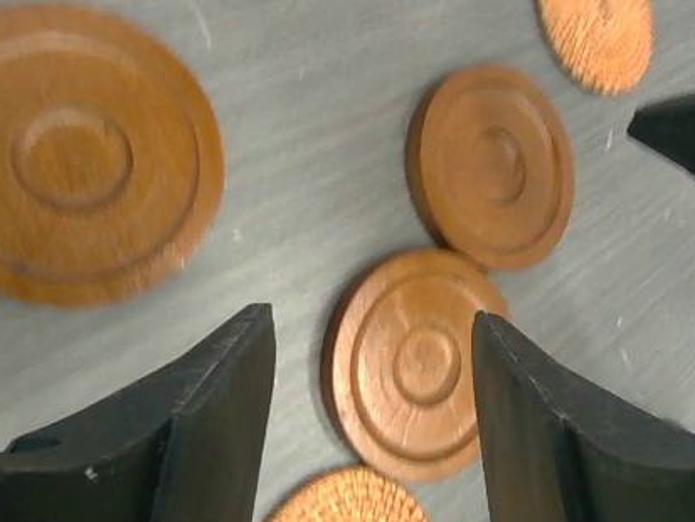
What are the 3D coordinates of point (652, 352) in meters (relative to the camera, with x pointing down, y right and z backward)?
(0.059, 0.196, -0.415)

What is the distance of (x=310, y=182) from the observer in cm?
29.5

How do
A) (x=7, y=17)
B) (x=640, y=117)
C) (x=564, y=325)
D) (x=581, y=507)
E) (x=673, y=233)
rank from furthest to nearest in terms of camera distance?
(x=673, y=233), (x=564, y=325), (x=640, y=117), (x=7, y=17), (x=581, y=507)

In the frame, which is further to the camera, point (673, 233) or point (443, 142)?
point (673, 233)

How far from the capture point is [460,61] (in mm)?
342

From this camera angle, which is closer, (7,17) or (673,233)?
(7,17)

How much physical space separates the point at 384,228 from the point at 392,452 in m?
0.10

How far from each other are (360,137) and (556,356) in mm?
170

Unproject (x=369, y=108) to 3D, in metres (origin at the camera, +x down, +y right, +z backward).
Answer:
(-0.073, 0.011, -0.313)

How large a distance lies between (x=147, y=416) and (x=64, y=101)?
0.608ft

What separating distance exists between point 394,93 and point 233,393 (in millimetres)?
240

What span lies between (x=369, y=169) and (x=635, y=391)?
0.23 m

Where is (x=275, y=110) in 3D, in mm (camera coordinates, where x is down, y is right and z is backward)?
(-66, -31, -288)

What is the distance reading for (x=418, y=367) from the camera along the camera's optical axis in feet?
1.03

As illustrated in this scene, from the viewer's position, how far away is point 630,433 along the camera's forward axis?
0.08 meters

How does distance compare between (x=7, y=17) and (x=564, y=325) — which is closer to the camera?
(x=7, y=17)

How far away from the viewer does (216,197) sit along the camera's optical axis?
0.859 feet

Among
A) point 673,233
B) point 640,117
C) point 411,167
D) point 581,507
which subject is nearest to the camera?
point 581,507

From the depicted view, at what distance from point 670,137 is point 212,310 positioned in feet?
0.65

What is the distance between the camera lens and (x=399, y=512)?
30.6 cm

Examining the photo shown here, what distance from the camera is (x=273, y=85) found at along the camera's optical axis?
11.32 inches

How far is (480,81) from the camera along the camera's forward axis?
33.6 cm

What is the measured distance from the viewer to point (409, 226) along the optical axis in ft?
1.05
